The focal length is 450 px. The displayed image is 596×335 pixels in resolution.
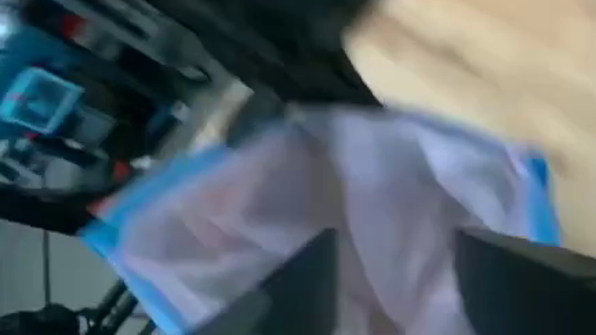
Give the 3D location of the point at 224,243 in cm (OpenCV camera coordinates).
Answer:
(-5.3, 5.6, 33.8)

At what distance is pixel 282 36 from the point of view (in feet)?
1.106

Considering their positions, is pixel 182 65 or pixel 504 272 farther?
pixel 182 65

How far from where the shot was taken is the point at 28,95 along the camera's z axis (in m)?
2.283

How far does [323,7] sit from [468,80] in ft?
0.879

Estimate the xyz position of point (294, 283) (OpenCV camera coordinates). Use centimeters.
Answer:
(0.0, 2.0, 7.7)

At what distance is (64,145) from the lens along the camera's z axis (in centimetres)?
260.3

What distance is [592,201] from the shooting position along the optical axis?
0.386 m

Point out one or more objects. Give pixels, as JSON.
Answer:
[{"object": "lilac film", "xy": [384, 233]}]

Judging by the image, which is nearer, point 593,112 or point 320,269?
point 320,269

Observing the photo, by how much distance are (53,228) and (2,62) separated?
1933mm

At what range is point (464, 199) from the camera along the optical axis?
231mm

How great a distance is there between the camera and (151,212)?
1.127ft

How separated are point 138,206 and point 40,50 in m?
2.314

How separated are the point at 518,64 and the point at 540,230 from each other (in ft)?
1.209

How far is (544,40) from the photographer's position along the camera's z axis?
48.2 cm

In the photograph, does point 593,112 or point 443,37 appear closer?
point 593,112

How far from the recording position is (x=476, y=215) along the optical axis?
22.3 cm
